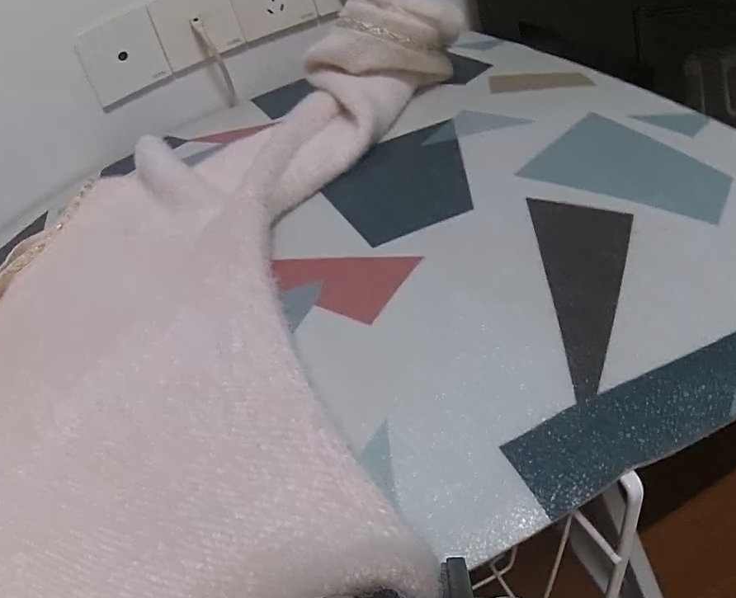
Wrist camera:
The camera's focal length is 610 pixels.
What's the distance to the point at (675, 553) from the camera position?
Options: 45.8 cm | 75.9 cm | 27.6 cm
75.9 cm
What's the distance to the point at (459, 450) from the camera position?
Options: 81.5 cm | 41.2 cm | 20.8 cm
20.8 cm
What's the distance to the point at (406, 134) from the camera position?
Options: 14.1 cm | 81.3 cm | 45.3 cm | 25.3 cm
45.3 cm
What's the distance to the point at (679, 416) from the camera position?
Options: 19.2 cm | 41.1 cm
19.2 cm
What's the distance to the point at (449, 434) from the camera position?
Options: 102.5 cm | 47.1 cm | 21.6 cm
21.6 cm
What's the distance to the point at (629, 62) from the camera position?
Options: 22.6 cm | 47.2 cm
47.2 cm
